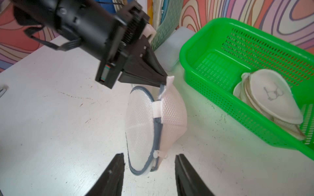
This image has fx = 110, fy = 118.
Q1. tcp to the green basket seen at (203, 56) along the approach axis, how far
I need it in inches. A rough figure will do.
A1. About 15 inches

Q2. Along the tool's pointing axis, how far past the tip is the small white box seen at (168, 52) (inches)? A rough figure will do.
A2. About 14 inches

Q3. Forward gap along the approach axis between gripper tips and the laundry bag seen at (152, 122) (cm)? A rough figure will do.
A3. About 7 centimeters

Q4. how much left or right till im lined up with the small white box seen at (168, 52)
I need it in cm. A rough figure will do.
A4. Right: 5 centimeters

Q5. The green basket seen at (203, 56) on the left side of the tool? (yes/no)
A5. No

